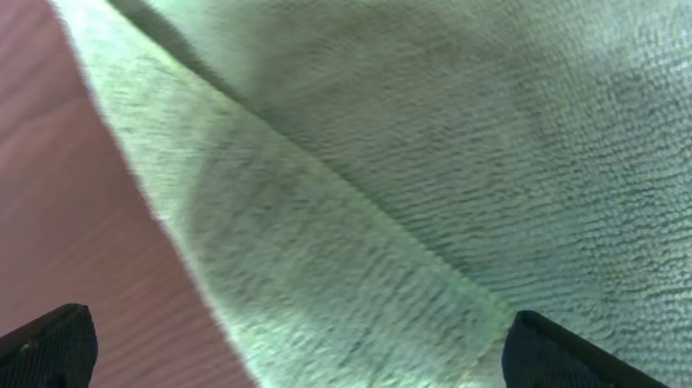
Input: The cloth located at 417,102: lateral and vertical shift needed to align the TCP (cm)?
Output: Right: 3.2cm and up: 3.8cm.
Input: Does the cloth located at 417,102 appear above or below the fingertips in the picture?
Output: Above.
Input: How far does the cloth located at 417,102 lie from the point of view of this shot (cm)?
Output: Roughly 11.4cm.
